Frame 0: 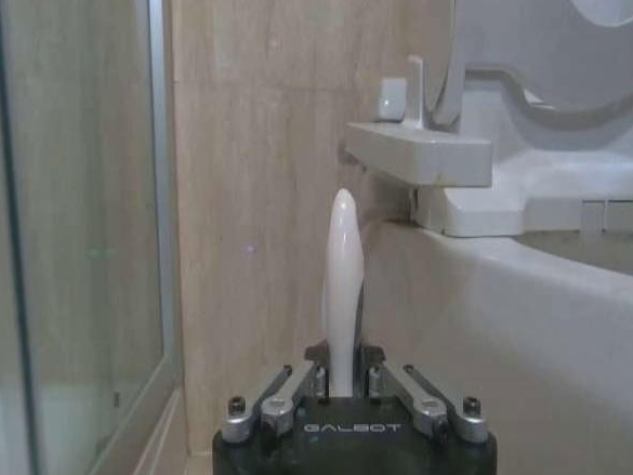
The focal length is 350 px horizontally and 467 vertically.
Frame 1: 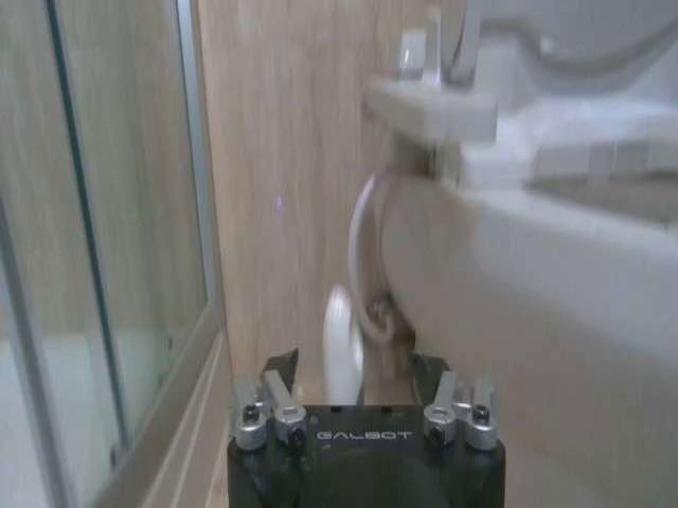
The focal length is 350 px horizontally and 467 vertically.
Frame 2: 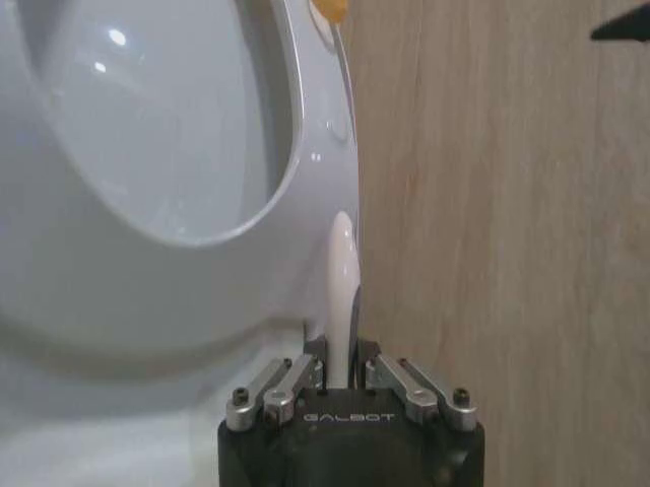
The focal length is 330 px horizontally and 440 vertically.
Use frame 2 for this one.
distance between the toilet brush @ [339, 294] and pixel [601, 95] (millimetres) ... 531
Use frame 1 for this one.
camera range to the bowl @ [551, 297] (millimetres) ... 269
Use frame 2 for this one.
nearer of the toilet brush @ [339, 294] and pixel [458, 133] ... toilet brush @ [339, 294]
